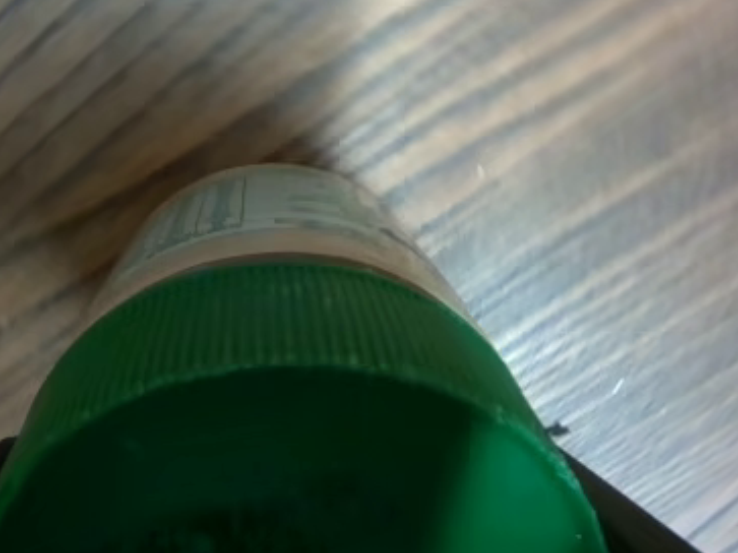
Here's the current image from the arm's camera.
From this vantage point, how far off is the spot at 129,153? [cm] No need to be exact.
The camera is 13 cm from the spot at 129,153.

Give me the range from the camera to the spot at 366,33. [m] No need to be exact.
0.13 m from the camera.

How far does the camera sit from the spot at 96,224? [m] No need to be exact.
Roughly 0.13 m.

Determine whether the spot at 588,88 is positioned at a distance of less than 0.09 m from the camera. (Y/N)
N

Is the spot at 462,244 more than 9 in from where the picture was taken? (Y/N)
N

